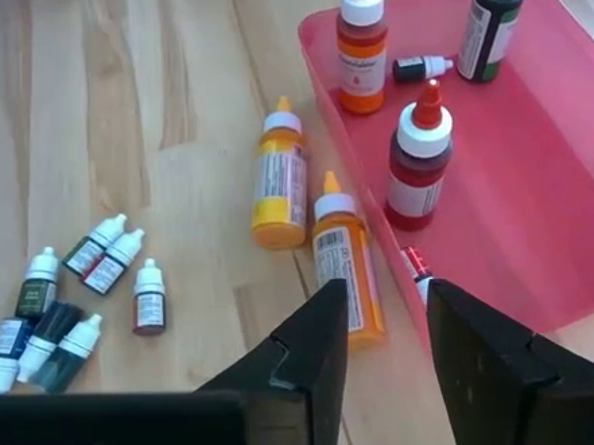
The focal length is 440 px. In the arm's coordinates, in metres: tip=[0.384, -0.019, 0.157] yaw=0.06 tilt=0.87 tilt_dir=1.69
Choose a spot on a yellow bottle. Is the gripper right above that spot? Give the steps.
Yellow bottle: at (340, 243)
Spot straight below the gripper: (393, 400)
Offset right in the picture: about -0.029 m
Offset up in the picture: about 0.084 m
Picture right, in the arm's axes = (cos(yaw), sin(yaw)) = (cos(0.06), sin(0.06)) = (0.998, 0.060)
Picture up, in the arm's axes = (-sin(yaw), cos(yaw)) = (-0.060, 0.998)
Move = offset right * picture right + offset up * picture up = -0.029 * (0.998, 0.060) + 0.084 * (-0.060, 0.998) = (-0.034, 0.082) m
Goal = tip + move = (0.384, -0.019) + (-0.034, 0.082) = (0.350, 0.063) m
Distance to move = sqrt((-0.034)^2 + 0.082^2) = 0.089 m
Lined up (within 0.02 m)? 0.089 >= 0.02, so no
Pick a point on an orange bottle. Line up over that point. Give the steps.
Orange bottle: at (361, 28)
Spot straight below the gripper: (393, 400)
Offset right in the picture: about -0.012 m
Offset up in the picture: about 0.211 m
Picture right, in the arm's axes = (cos(yaw), sin(yaw)) = (cos(0.06), sin(0.06)) = (0.998, 0.060)
Picture up, in the arm's axes = (-sin(yaw), cos(yaw)) = (-0.060, 0.998)
Move = offset right * picture right + offset up * picture up = -0.012 * (0.998, 0.060) + 0.211 * (-0.060, 0.998) = (-0.025, 0.210) m
Goal = tip + move = (0.384, -0.019) + (-0.025, 0.210) = (0.359, 0.191) m
Distance to move = sqrt((-0.025)^2 + 0.210^2) = 0.211 m
Lined up to begin with (within 0.02 m)? 0.211 >= 0.02, so no
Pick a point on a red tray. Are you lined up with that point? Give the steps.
Red tray: at (589, 211)
Spot straight below the gripper: (393, 400)
Offset right in the picture: about 0.142 m
Offset up in the picture: about 0.125 m
Picture right, in the arm's axes = (cos(yaw), sin(yaw)) = (cos(0.06), sin(0.06)) = (0.998, 0.060)
Picture up, in the arm's axes = (-sin(yaw), cos(yaw)) = (-0.060, 0.998)
Move = offset right * picture right + offset up * picture up = 0.142 * (0.998, 0.060) + 0.125 * (-0.060, 0.998) = (0.134, 0.133) m
Goal = tip + move = (0.384, -0.019) + (0.134, 0.133) = (0.518, 0.114) m
Distance to move = sqrt(0.134^2 + 0.133^2) = 0.189 m
Lined up (within 0.02 m)? 0.189 >= 0.02, so no
